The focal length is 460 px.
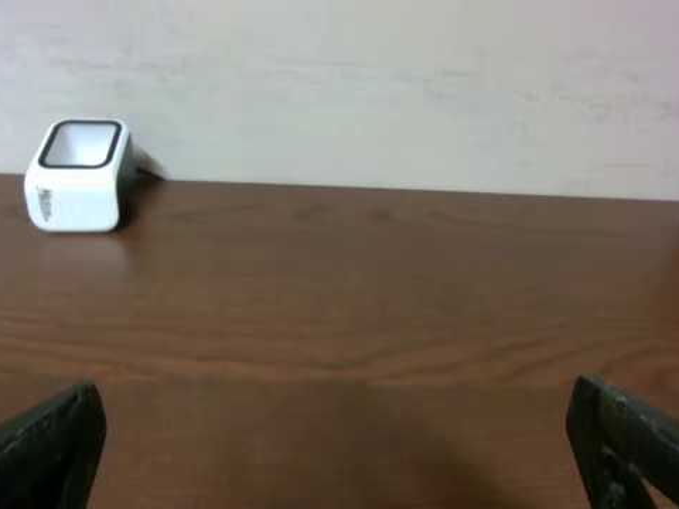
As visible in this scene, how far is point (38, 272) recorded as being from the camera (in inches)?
15.91

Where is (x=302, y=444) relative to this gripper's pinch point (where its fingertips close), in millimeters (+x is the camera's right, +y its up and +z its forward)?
(-20, -80, 181)

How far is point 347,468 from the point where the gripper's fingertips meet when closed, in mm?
192

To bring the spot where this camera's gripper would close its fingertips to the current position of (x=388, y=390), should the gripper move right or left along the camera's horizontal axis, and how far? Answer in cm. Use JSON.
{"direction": "right", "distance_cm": 3.6}

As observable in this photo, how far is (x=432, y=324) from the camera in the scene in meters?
0.383

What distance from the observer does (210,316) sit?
14.63 inches

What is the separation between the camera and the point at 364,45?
51.7cm

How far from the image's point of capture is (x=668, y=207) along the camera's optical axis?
627 millimetres

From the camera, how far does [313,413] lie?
0.972 feet

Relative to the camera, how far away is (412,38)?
1.691 ft

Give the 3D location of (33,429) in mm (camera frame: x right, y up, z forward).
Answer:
(-52, -30, 76)

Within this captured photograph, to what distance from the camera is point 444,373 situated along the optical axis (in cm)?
33.5

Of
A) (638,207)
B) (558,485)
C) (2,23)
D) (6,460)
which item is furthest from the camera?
(638,207)

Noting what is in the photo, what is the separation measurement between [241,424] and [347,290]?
16.3cm

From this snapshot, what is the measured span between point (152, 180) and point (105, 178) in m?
0.154

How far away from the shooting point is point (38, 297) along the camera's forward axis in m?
0.375

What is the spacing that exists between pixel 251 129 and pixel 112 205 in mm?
193

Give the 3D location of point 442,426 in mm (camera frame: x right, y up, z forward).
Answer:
(66, -110, 295)

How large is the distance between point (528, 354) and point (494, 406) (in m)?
0.068

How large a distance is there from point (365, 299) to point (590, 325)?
193mm

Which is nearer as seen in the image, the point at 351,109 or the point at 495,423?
the point at 495,423

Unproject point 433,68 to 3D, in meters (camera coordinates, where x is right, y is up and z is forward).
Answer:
(0.109, 0.216, 0.533)

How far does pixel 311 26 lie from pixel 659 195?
0.517 metres

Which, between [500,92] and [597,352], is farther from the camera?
[500,92]

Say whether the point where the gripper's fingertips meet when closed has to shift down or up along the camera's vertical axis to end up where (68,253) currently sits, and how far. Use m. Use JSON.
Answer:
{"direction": "up", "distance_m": 0.035}

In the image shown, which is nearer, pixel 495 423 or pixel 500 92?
pixel 495 423

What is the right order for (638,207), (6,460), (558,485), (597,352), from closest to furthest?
(6,460) < (558,485) < (597,352) < (638,207)
